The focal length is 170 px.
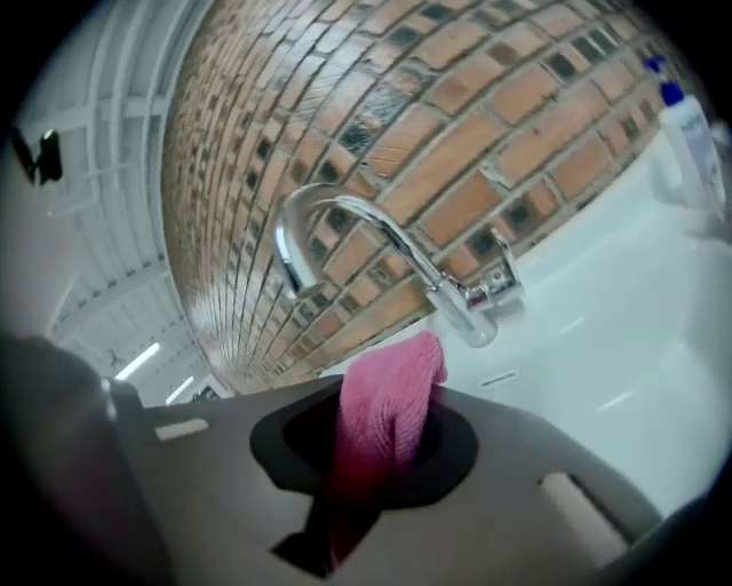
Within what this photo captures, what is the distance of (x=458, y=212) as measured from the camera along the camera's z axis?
209mm

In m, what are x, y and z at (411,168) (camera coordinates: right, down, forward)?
(0.058, -0.168, 0.206)

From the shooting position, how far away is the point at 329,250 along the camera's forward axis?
321 mm

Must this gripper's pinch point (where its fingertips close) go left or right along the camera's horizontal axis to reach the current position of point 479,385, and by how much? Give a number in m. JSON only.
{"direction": "right", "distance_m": 0.144}

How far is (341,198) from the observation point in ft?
0.48

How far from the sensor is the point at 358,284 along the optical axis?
33.1cm

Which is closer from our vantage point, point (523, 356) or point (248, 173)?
point (523, 356)

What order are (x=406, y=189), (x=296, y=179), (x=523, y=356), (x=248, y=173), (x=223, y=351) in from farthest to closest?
(x=223, y=351) > (x=248, y=173) > (x=296, y=179) > (x=406, y=189) > (x=523, y=356)

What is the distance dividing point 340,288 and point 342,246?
92 mm

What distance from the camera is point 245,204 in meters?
0.36

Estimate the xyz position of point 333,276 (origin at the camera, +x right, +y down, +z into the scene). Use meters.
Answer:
(-0.072, -0.030, 0.347)

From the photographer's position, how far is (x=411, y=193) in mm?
223

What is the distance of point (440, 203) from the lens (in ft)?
0.70

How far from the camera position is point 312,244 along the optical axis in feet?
1.09

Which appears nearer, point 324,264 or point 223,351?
point 324,264

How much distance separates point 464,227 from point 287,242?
8.86 inches

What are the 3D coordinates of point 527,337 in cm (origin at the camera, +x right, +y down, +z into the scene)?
(18.5, 5.4, 15.7)

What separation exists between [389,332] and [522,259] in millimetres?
270

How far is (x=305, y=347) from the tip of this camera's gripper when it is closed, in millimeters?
489

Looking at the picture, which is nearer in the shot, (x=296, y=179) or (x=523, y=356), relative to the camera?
(x=523, y=356)

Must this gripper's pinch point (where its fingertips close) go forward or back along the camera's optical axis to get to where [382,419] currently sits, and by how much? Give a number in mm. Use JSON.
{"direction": "back", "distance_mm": 35}

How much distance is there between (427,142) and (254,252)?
46.9 centimetres

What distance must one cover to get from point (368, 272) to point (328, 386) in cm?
24.2

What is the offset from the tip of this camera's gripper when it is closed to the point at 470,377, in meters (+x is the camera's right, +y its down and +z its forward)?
(0.138, 0.058, 0.085)

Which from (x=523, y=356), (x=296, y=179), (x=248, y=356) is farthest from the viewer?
(x=248, y=356)

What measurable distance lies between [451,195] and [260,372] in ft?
4.34

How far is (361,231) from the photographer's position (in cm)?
27.8
